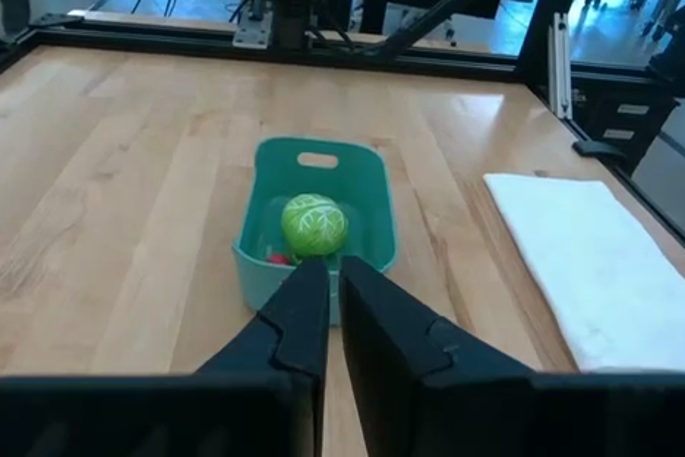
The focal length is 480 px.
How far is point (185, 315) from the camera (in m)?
0.31
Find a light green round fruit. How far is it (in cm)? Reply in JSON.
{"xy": [313, 221], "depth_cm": 33.3}
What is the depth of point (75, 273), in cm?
32.7
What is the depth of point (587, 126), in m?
0.71
